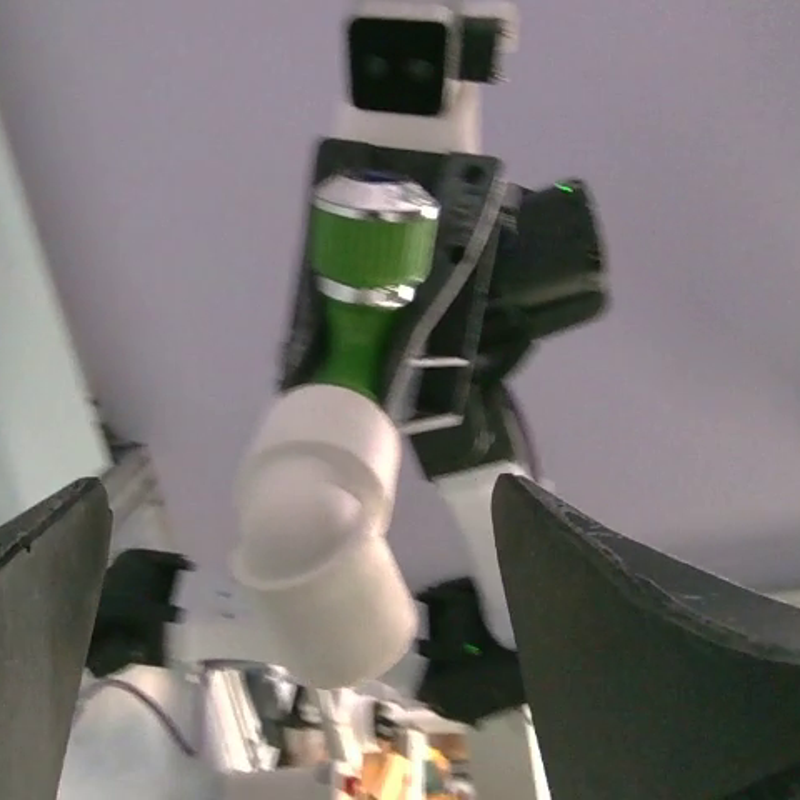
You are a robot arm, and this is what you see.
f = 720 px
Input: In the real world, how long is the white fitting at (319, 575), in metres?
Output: About 0.074 m
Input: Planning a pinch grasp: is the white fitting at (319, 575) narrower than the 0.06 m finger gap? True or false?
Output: True
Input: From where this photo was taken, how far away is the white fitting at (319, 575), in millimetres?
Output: About 150 mm
